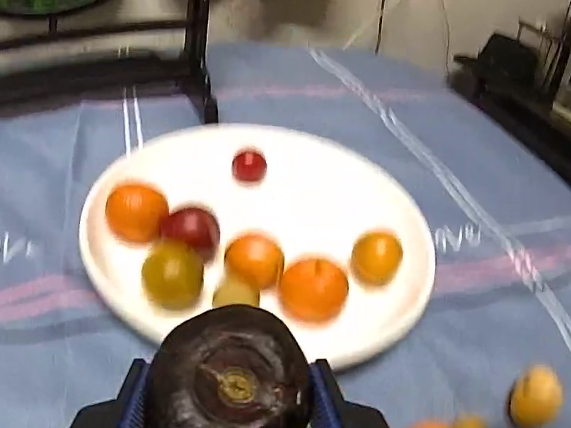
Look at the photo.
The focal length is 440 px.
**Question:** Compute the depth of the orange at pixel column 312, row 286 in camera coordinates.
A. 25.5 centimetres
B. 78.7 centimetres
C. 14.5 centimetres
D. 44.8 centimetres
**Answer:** A

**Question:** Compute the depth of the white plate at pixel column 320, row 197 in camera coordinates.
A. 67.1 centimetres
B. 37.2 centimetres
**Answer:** B

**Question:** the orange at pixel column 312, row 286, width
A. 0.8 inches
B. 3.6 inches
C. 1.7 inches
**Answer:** C

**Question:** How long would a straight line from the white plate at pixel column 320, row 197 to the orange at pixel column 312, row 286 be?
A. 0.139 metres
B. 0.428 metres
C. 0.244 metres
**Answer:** A

